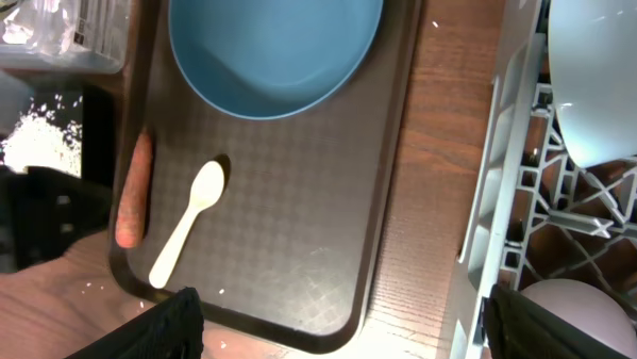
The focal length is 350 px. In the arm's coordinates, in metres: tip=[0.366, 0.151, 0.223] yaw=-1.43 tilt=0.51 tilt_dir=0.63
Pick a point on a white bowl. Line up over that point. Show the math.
White bowl: at (616, 74)
Going straight down, the gripper lands at: (403, 233)
Offset right in the image ≈ 0.115 m
Offset up in the image ≈ 0.095 m
Image right, in the arm's axes = (cos(yaw), sin(yaw)) = (cos(-1.43), sin(-1.43)) = (0.140, -0.990)
Image up, in the arm's axes = (-sin(yaw), cos(yaw)) = (0.990, 0.140)
Move = offset right · image right + offset up · image up = 0.115 · (0.140, -0.990) + 0.095 · (0.990, 0.140) = (0.110, -0.101) m
Target = tip + move = (0.366, 0.151) + (0.110, -0.101) = (0.476, 0.050) m
Distance to move = √(0.110² + (-0.101)²) = 0.149 m
Lined up before the move (within 0.02 m)? 0.149 ≥ 0.02, so no
